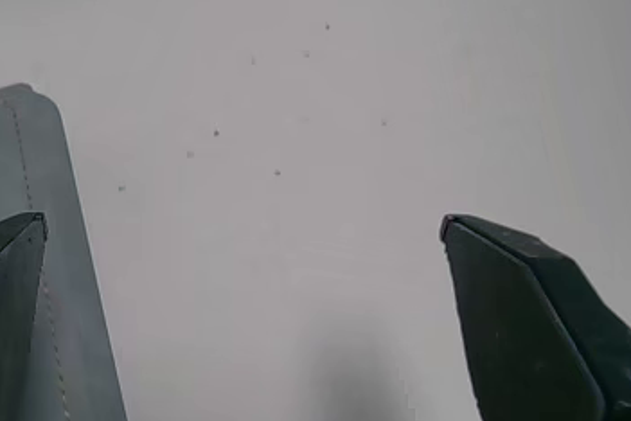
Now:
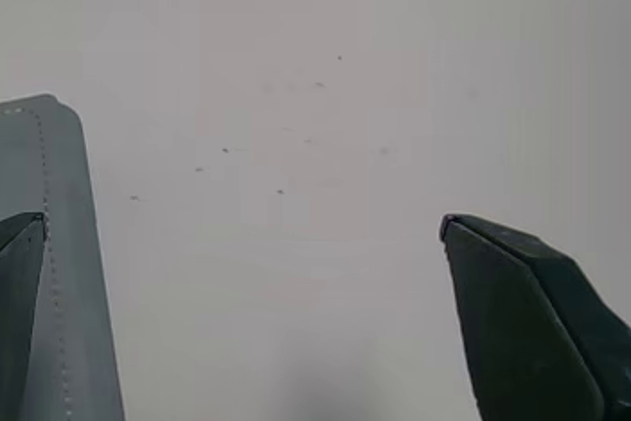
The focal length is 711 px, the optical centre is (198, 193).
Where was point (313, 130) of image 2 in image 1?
[303, 106]
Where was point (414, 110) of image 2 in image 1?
[406, 80]
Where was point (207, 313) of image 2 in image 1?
[205, 304]
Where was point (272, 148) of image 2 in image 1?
[261, 127]
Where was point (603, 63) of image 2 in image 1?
[596, 21]
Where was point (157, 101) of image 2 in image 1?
[137, 86]
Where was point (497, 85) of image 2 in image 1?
[489, 49]
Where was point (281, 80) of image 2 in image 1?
[265, 56]
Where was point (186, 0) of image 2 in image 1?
out of view
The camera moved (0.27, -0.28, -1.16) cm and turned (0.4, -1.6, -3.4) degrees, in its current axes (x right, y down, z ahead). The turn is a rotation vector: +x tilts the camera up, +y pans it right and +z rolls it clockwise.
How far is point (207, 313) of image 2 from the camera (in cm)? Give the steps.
Match in image 1: (205, 304)
Lens distortion: small
Corrected for the turn = (205, 304) rotated by (-0.4, 1.6, 3.4) degrees = (218, 310)
Disparity in x = 218 - 207 = 11 px
Pixels from centre = 218 - 198 = 20 px
Depth = (focal length * move right - pixels from centre * move ahead) / disparity = (711 * 0.27 - 20 * (-1.16)) / 11 = (191.97 - (-23.2)) / 11 = 215.17 / 11 = 19.6 cm
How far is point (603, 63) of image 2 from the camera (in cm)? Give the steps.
Match in image 1: (596, 21)
Lens distortion: small
Corrected for the turn = (596, 21) rotated by (-0.4, 1.6, 3.4) degrees = (631, 48)
Disparity in x = 631 - 603 = 28 px
Pixels from centre = 631 - 198 = 433 px
Depth = (focal length * move right - pixels from centre * move ahead) / disparity = (711 * 0.27 - 433 * (-1.16)) / 28 = (191.97 - (-502.28)) / 28 = 694.25 / 28 = 24.8 cm
